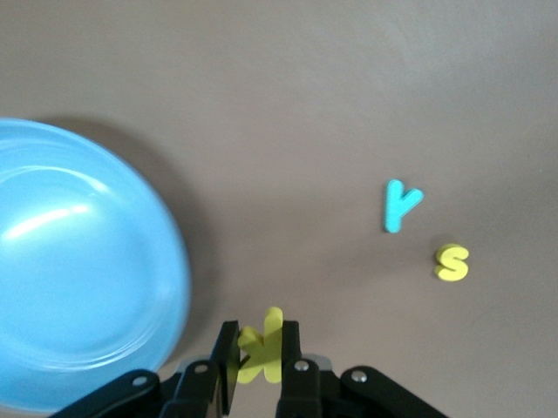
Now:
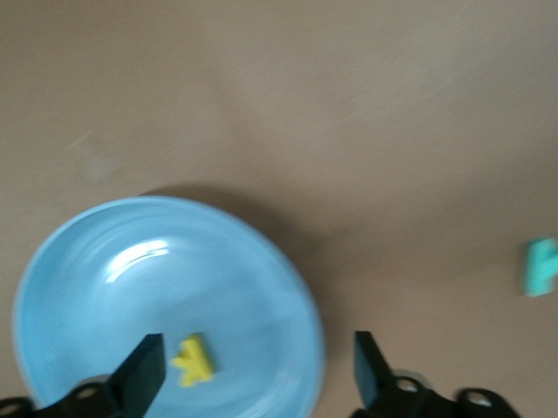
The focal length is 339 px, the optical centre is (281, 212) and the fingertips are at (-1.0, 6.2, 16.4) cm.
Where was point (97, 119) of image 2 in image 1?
out of view
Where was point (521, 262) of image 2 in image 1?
[381, 201]
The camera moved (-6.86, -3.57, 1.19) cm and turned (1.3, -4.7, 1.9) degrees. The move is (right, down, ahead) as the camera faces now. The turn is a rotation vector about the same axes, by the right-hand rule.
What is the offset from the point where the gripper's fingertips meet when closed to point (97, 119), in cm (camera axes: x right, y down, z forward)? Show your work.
Same point in image 1: out of view, so can't triangulate
Depth ≈ 21.3 cm
Right of the camera ≈ -11.7 cm
Down from the camera ≈ -5.9 cm
From the fingertips = (right, down, depth) - fingertips = (-11.7, -5.9, 21.3) - (-1.0, 6.2, 16.4) = (-10.7, -12.1, 4.9) cm
Between the fingers? no
